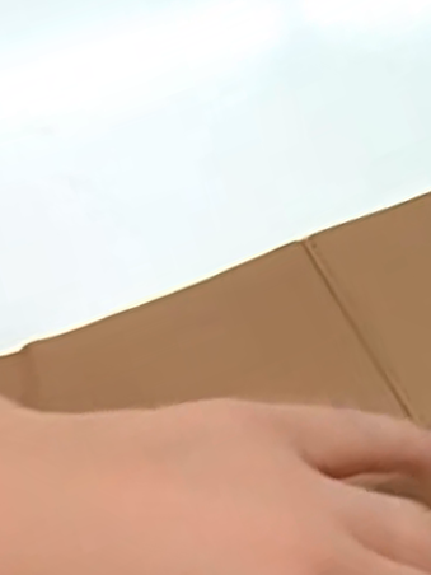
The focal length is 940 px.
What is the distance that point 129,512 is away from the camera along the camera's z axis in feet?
0.62

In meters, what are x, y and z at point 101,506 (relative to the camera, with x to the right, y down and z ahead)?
(-0.022, 0.043, 0.190)

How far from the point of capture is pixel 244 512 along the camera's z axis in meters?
0.19

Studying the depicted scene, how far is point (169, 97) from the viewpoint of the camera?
0.49m

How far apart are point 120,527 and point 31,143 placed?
35.4 centimetres

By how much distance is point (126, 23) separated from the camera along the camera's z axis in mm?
463

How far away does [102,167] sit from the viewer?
1.704 ft

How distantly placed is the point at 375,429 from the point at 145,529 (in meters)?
0.07

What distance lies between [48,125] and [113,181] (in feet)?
0.16

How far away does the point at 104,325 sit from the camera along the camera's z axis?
0.959 ft

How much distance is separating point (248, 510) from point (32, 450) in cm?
4.7

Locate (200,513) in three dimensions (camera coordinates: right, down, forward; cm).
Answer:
(-0.3, 4.4, 18.8)

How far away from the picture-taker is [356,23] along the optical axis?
1.519 ft

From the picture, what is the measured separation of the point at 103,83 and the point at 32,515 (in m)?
0.34

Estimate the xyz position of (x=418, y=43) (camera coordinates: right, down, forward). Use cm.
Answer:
(10.7, -12.8, 48.0)

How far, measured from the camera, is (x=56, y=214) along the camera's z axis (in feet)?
1.75

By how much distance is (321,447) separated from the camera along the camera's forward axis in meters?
0.22

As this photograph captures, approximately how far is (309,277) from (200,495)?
0.12 m
